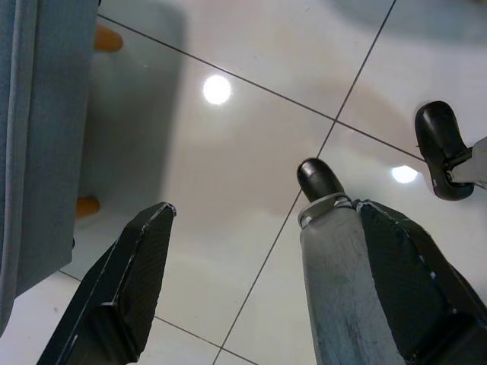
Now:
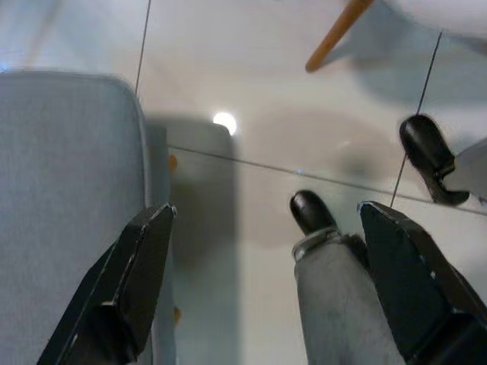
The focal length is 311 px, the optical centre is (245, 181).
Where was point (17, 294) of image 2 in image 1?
out of view
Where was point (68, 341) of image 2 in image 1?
on the gripper
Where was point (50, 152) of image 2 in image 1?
out of view
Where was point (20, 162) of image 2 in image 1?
out of view
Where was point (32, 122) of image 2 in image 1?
out of view
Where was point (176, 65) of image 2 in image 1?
out of view
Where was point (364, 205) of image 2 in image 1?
on the gripper
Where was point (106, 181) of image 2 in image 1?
out of view
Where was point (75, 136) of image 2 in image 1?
out of view
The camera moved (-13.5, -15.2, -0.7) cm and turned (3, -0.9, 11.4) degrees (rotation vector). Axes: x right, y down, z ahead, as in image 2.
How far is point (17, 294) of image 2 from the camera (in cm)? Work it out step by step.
Same point in image 1: out of view, so can't triangulate
Depth by eye ≈ 37.4 cm
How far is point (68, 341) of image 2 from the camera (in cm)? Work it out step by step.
Same point in image 1: it moves with the camera, so can't triangulate
Depth by eye ≈ 6.0 cm
